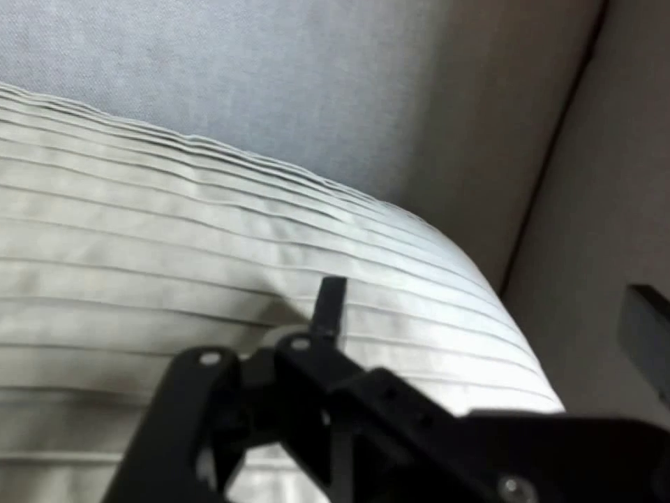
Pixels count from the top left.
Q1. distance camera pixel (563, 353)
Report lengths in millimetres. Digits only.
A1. 342

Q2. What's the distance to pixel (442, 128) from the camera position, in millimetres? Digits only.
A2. 351

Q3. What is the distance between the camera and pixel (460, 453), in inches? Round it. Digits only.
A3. 3

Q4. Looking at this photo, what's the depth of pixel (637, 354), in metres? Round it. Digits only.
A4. 0.14

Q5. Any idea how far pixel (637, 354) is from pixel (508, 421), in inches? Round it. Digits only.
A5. 3

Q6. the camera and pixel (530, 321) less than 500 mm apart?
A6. yep

